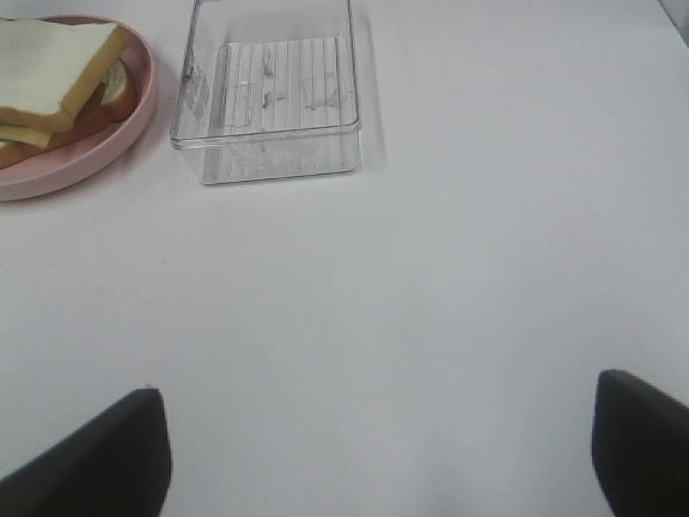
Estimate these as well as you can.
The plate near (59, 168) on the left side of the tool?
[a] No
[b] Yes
[b] Yes
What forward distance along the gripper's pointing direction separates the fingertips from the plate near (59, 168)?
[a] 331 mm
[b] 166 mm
[a] 331 mm
